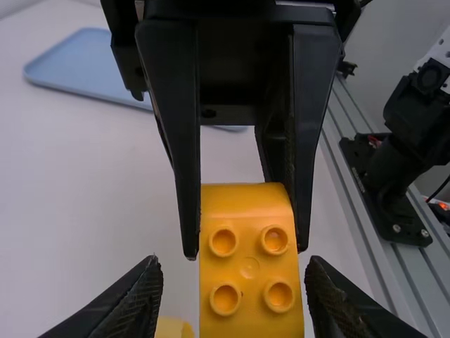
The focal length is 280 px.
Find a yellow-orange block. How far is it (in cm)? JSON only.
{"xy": [249, 264], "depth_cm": 8.3}
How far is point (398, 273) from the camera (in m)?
0.33
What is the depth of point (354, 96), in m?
0.66
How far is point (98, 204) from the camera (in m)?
0.31
